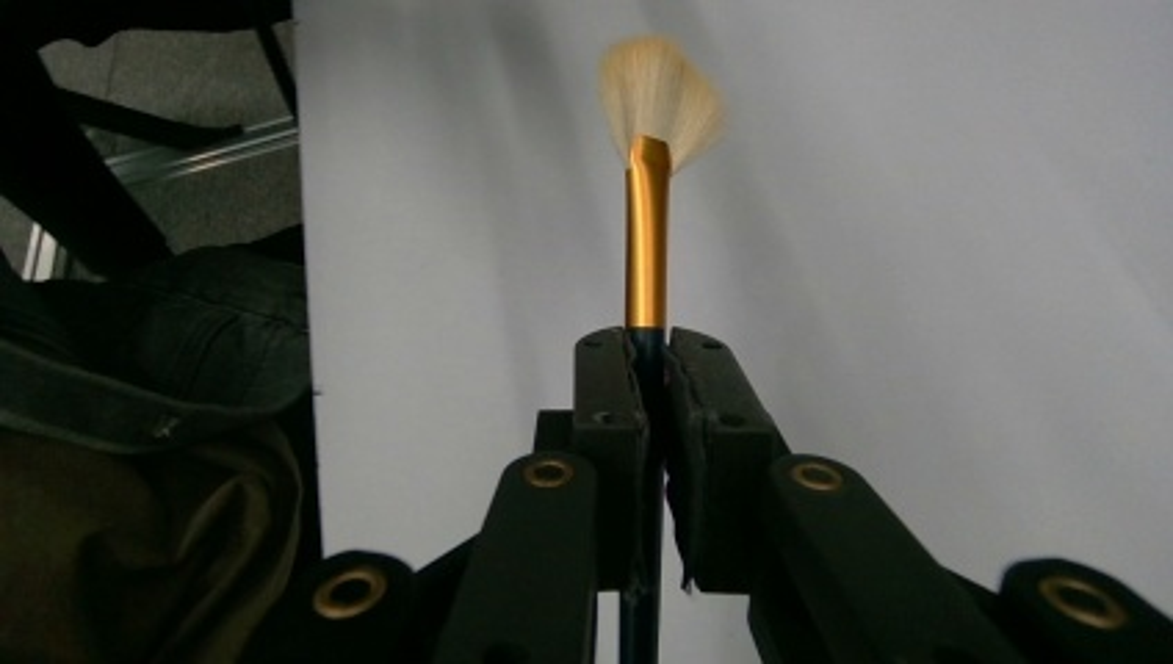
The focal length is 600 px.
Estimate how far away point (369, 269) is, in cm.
23.1
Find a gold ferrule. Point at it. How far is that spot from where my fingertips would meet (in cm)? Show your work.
Where the fingertips would meet: at (633, 367), depth ≈ 11.2 cm
Gold ferrule: at (648, 159), depth ≈ 9.1 cm
Forward = object depth − fingertip depth = 9.1 − 11.2 = -2.1 cm
Right of the fingertips ≈ 0.1 cm
Down from the fingertips ≈ -3.3 cm
Total distance = √(forward² + right² + down²) = √((-2.1)² + 0.1² + (-3.3)²) = 3.9 cm
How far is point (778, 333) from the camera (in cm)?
19.8
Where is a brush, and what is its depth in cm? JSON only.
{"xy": [662, 103], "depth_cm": 9.3}
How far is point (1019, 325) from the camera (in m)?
0.189
